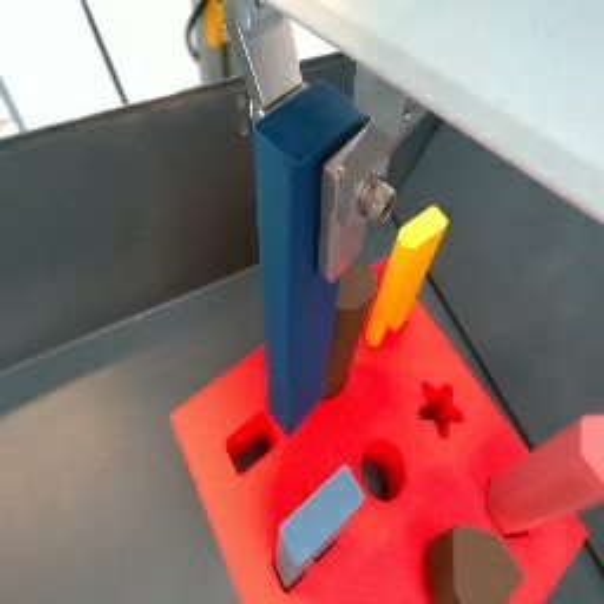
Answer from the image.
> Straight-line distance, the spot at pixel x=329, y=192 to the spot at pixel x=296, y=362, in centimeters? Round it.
8 centimeters
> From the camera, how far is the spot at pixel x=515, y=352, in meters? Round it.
0.36 meters
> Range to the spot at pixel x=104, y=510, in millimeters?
299 millimeters
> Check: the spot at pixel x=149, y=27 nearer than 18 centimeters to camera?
No
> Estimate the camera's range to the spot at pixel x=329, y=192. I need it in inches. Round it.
5 inches
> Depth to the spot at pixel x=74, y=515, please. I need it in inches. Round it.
12 inches
